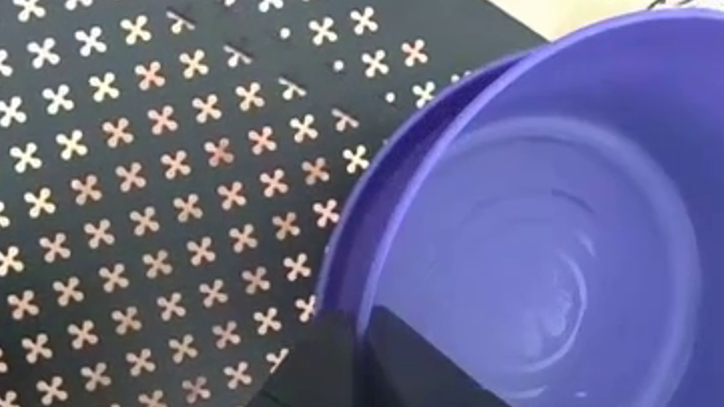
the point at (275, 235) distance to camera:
165 millimeters
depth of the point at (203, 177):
159 millimeters
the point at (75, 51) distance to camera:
149 millimeters
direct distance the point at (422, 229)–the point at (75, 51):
92 millimeters
